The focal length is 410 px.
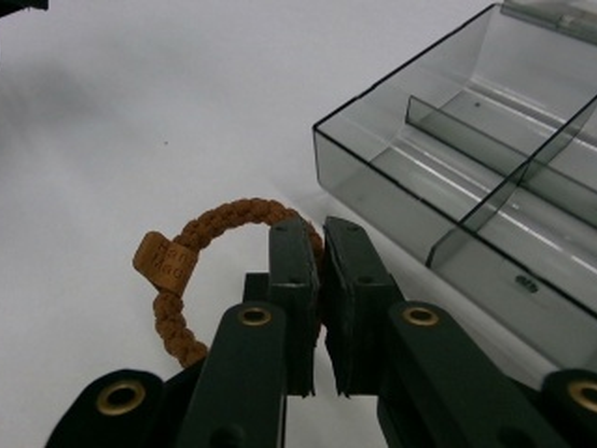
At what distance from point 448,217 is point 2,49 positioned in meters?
0.363

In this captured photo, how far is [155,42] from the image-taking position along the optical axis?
11.60 inches

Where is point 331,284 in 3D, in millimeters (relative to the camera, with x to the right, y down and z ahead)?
(7, 13, 90)

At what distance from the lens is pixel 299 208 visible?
19.3 centimetres

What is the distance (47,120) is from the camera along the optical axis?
0.824 ft

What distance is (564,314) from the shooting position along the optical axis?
0.378 ft

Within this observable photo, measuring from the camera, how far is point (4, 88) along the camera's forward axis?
277 millimetres

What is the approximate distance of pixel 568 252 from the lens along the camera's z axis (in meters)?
0.165

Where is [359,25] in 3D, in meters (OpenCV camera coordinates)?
(0.042, -0.137, 0.281)

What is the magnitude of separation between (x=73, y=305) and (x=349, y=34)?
23.5cm

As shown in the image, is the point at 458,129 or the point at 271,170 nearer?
the point at 458,129

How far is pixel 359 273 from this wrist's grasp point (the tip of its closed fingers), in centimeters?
3.4

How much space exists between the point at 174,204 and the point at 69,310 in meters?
0.067

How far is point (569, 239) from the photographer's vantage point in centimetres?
16.8

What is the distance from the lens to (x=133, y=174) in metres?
0.215

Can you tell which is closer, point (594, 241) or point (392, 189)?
point (392, 189)

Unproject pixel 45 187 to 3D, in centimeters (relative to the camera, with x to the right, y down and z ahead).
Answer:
(-14.0, -2.0, 21.6)

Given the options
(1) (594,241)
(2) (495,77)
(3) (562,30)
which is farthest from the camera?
(2) (495,77)

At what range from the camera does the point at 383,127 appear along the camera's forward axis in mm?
192

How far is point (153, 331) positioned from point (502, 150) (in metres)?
0.165

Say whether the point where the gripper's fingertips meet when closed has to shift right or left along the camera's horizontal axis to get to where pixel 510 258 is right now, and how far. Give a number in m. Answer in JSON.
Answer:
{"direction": "right", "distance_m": 0.058}

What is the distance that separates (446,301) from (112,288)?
14.1cm

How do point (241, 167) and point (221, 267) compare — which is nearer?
point (221, 267)

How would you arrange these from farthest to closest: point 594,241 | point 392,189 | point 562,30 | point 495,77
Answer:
point 495,77
point 562,30
point 594,241
point 392,189

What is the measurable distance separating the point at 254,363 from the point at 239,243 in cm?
12.7

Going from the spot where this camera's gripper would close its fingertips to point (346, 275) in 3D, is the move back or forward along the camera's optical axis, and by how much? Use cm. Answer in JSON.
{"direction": "back", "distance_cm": 3.2}

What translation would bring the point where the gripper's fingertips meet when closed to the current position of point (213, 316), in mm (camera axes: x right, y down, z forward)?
(-38, 29, 51)
